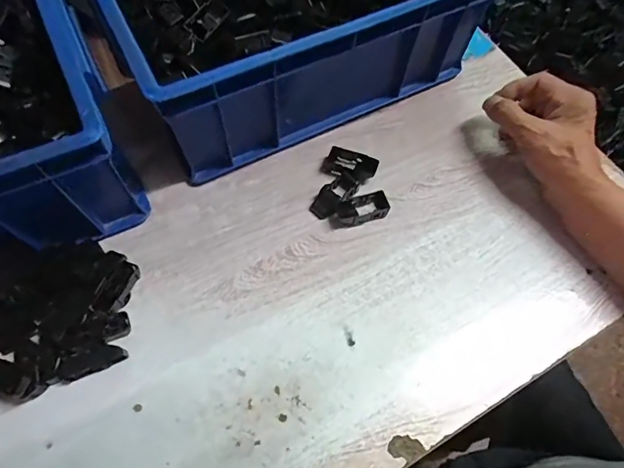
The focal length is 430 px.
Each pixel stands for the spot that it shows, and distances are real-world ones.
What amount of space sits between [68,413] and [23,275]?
116 mm

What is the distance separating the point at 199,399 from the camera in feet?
1.126

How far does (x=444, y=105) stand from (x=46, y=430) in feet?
1.569

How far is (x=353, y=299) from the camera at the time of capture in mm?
379

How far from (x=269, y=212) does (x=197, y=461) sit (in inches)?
8.55

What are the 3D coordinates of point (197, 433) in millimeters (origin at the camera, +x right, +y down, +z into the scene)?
(-88, 154, 334)

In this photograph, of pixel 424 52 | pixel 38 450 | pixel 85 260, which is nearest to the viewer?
pixel 38 450

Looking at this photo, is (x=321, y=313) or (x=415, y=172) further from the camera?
(x=415, y=172)

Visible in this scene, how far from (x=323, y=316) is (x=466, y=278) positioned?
0.447 ft

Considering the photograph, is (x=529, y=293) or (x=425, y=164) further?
(x=425, y=164)

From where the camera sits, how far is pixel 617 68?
0.600 m

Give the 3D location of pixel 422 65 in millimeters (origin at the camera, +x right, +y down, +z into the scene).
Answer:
(116, -175, 445)

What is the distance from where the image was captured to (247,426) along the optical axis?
1.100ft

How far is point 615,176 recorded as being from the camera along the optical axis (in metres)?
0.430

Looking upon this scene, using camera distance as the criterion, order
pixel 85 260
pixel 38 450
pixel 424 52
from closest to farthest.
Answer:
1. pixel 38 450
2. pixel 85 260
3. pixel 424 52

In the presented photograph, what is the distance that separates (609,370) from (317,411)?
109.0 centimetres

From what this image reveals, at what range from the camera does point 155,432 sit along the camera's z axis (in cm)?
33.3

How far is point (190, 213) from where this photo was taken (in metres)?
0.412

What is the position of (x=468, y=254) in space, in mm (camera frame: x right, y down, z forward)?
(147, 19, 400)

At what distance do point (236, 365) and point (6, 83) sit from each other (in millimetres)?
311

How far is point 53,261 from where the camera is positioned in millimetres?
358

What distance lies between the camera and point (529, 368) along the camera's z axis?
0.353 m

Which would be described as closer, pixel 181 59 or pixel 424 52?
pixel 181 59
